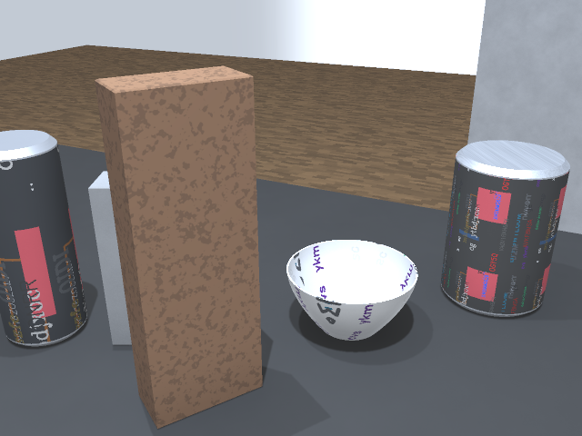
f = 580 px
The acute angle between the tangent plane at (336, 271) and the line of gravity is 29 degrees.
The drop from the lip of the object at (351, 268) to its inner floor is 38 millimetres.
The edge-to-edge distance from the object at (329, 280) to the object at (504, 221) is 37 millimetres.
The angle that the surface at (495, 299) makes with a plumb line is 0 degrees.
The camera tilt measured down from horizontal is 24 degrees.
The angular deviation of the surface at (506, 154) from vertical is 90 degrees.
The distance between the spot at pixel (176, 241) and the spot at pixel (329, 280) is 172 millimetres.
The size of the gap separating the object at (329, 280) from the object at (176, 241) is 41 millimetres.
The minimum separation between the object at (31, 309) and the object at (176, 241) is 80 millimetres.
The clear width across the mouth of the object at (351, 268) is 85 millimetres.
